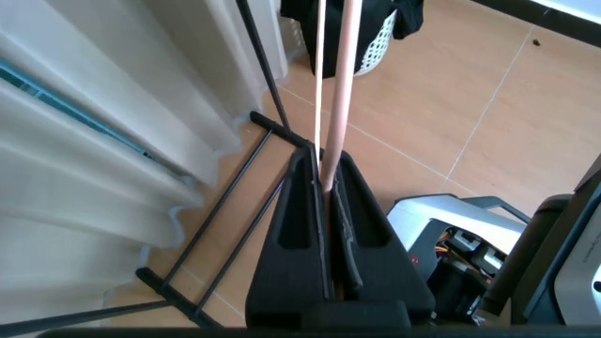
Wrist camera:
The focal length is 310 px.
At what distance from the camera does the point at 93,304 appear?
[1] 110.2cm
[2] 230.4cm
[1]
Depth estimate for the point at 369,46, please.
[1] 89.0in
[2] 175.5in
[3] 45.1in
[3]
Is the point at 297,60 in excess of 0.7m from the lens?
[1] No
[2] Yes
[2]
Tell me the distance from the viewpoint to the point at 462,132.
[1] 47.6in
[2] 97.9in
[1]
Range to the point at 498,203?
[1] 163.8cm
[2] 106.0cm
[2]
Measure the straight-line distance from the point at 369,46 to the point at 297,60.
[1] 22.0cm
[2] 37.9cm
[2]
